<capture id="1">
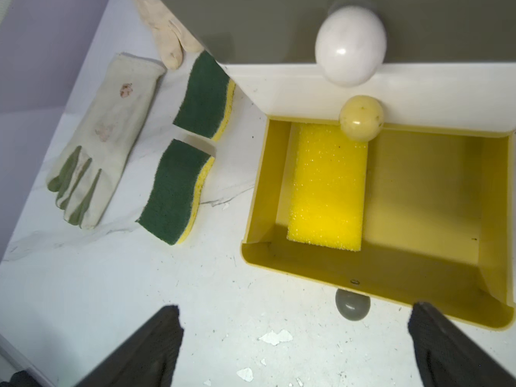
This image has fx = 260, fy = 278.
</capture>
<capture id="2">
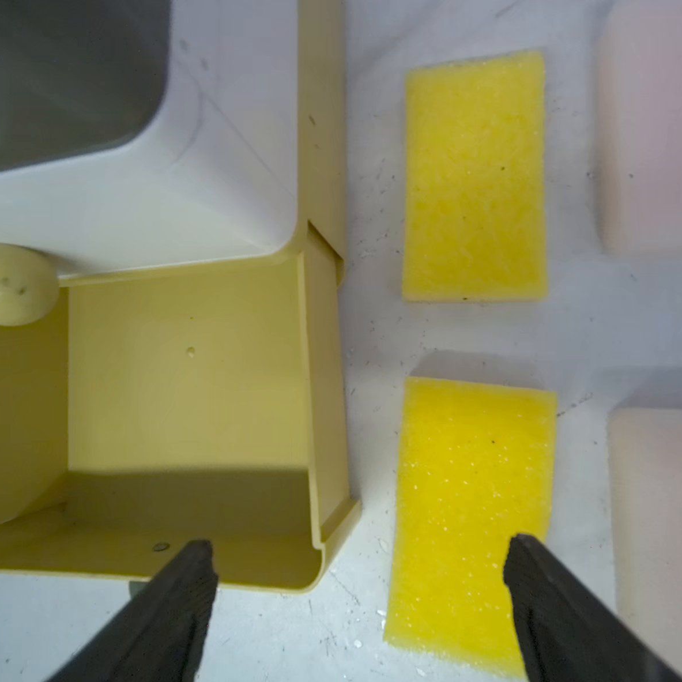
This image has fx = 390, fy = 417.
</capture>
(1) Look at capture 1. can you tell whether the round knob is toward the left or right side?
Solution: right
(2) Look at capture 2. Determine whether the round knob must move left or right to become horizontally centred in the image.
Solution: right
